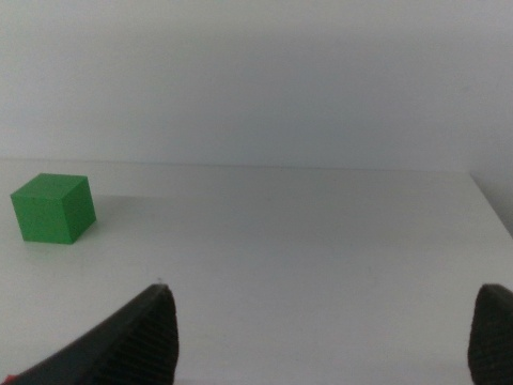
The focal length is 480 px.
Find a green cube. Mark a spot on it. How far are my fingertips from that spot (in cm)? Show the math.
Where the fingertips would meet: pixel (326, 320), depth ≈ 11.9 cm
Green cube: pixel (53, 199), depth ≈ 45.9 cm
Ahead = object depth − fingertip depth = 45.9 − 11.9 = 34.0 cm
Right of the fingertips ≈ -23.8 cm
Down from the fingertips ≈ -2.4 cm
Distance = √(ahead² + right² + down²) = √(34.0² + (-23.8)² + (-2.4)²) = 41.6 cm
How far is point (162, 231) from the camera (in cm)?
49.0
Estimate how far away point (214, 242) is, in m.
0.477
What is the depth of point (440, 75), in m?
0.593
